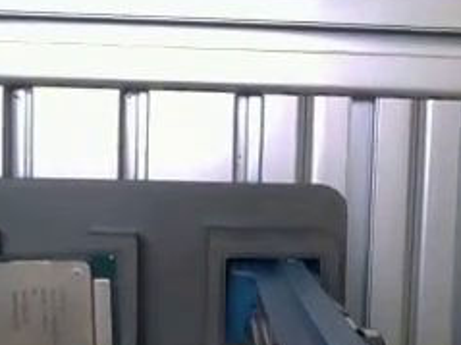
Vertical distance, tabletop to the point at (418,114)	0 millimetres.
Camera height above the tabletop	270 millimetres.
